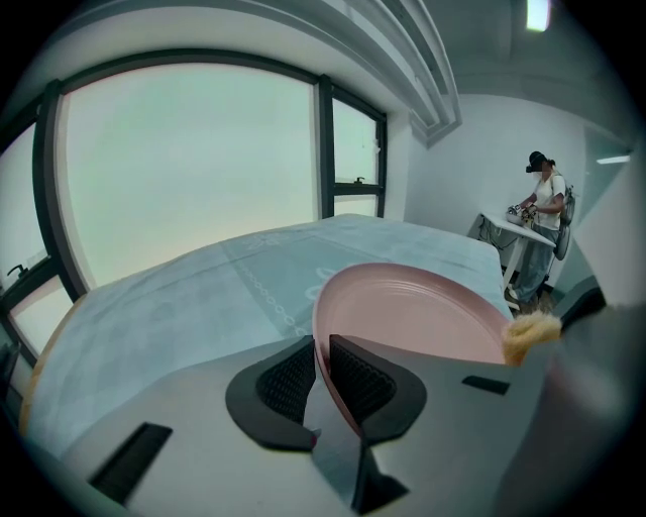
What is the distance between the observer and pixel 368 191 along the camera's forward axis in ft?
5.06

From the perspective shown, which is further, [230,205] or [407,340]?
[230,205]

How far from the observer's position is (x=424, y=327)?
155 millimetres

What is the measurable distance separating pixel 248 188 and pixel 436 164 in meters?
2.55

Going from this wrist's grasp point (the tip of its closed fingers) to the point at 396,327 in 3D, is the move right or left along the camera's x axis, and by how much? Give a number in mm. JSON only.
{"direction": "right", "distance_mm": 78}

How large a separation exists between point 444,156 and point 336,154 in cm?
185.6

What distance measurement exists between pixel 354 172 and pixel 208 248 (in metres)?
1.40

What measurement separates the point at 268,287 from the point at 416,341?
0.24 meters

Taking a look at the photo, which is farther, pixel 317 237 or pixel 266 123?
pixel 266 123

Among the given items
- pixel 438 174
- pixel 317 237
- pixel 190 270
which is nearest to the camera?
pixel 190 270

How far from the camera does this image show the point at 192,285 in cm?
26.6

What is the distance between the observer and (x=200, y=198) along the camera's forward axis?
64.5 centimetres

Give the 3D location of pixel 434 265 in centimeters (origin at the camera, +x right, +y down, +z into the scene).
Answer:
(26.6, 1.2, 31.2)

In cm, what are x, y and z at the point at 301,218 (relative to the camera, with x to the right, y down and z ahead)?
(-15.7, -31.9, 114.9)

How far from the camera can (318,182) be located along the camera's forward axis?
3.655ft

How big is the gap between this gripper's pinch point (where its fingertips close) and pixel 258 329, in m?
0.12

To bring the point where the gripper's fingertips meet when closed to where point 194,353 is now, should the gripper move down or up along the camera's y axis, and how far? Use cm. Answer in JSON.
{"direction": "down", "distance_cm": 6.2}

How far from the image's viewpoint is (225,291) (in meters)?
0.25

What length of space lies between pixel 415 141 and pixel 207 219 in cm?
221.5

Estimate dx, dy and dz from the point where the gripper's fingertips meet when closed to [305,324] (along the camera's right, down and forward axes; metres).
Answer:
(-0.029, 0.031, 0.079)

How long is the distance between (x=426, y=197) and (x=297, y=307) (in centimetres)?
267.3

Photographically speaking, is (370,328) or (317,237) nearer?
(370,328)

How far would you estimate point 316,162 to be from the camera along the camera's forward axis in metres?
1.05

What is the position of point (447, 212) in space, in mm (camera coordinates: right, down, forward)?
(1908, -718, 1867)

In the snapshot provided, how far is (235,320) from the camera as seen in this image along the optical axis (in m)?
0.19

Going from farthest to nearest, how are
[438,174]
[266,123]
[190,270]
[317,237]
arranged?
[438,174] → [266,123] → [317,237] → [190,270]

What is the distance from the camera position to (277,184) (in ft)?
3.03
